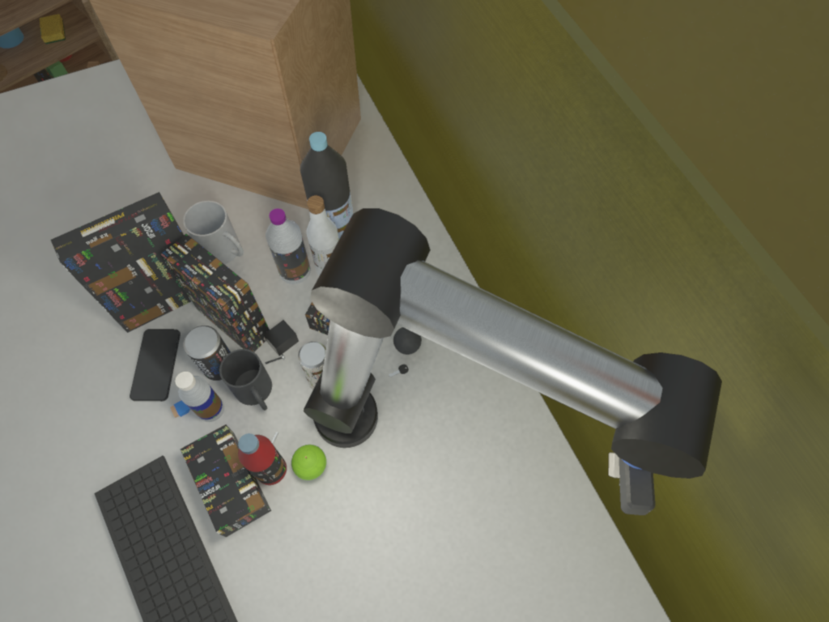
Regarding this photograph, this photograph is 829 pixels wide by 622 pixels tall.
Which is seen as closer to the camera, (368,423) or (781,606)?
(781,606)

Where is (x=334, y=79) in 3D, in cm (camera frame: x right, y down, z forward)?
(-16.7, -48.3, 130.3)

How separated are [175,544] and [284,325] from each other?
1.435ft

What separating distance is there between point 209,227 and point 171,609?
750 millimetres

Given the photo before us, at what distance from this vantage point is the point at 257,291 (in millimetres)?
1318

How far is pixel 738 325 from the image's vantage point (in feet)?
2.444

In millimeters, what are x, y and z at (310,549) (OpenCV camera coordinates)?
(-181, 416, 1088)

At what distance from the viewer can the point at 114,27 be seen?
111.2cm

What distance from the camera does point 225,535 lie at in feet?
3.556

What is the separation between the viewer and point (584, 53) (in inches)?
32.53

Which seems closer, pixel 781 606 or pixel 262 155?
pixel 781 606

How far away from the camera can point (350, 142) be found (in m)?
1.505

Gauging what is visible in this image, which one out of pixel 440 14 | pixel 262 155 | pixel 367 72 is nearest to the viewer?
pixel 440 14

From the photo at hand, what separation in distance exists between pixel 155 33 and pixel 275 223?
1.251ft

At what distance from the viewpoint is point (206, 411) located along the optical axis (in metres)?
1.140

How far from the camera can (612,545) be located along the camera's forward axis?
1.094 m

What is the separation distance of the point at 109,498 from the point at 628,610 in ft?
3.015
